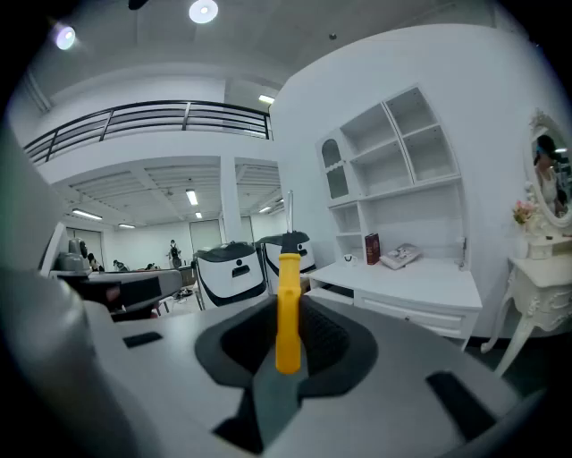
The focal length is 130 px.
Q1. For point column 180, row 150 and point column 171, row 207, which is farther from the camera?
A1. Point column 171, row 207

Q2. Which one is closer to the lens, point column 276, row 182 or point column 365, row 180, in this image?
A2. Point column 365, row 180

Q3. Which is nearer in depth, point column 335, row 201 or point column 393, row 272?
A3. Point column 393, row 272

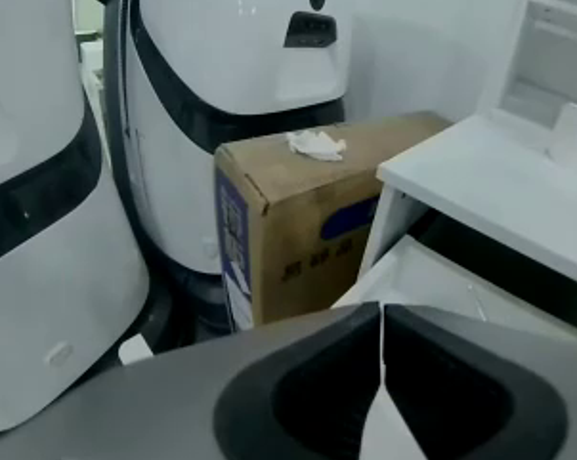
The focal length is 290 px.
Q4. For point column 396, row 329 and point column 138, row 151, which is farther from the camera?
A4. Point column 138, row 151

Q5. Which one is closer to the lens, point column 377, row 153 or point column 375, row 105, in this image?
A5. Point column 377, row 153

